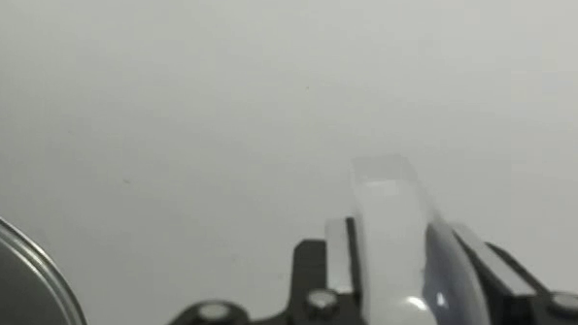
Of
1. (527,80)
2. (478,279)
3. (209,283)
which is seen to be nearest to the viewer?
(478,279)

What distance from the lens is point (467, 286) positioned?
0.508 feet

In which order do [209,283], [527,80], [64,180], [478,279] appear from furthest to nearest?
[64,180] → [209,283] → [527,80] → [478,279]

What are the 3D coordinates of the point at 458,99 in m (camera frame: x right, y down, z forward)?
(0.174, -0.065, 0.747)

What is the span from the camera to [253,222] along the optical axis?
857 mm

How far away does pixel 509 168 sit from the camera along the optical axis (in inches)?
28.32

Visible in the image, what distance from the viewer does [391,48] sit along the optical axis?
2.574ft

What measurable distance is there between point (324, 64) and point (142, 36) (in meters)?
0.279

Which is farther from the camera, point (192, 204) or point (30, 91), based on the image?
point (30, 91)

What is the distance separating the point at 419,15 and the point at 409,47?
35 millimetres

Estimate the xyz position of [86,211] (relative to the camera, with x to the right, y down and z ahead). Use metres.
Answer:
(-0.283, 0.070, 0.987)

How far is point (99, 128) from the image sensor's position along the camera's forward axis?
0.985 m

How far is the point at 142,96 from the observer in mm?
951

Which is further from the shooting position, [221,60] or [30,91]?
[30,91]

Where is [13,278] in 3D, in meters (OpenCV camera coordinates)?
(-0.137, 0.058, 0.348)

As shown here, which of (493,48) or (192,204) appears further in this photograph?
(192,204)

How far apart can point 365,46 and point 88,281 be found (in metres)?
0.503

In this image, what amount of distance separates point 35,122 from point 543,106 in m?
0.712

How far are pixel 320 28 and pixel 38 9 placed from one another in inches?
18.62

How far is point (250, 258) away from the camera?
85.5 centimetres

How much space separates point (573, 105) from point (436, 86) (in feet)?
0.445

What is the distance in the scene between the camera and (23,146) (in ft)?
3.471

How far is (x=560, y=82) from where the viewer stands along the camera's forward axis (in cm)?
70.1
